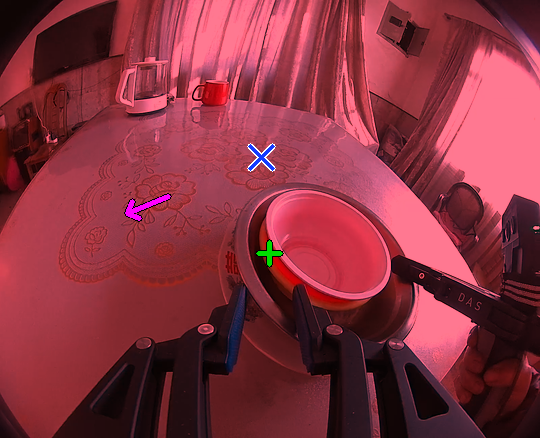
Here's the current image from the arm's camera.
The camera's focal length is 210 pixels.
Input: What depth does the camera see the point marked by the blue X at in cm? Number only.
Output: 38.4
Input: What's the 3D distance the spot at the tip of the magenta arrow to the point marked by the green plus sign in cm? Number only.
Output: 20.0
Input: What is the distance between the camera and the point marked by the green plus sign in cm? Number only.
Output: 13.7
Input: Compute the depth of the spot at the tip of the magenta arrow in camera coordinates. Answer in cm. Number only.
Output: 21.9
